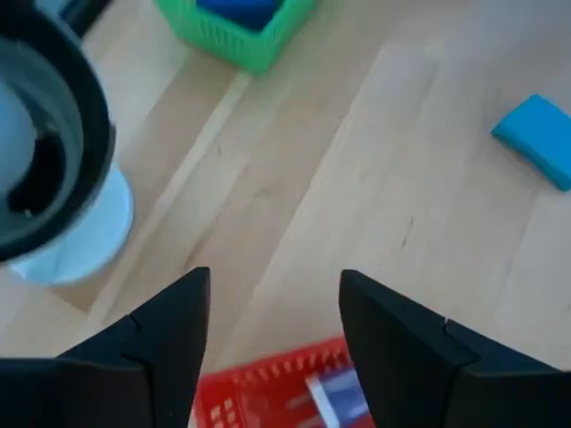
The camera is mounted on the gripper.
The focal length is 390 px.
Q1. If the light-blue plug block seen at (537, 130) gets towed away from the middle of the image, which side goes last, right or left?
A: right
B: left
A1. B

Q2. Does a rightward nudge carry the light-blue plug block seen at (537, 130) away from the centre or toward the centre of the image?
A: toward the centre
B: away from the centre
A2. B

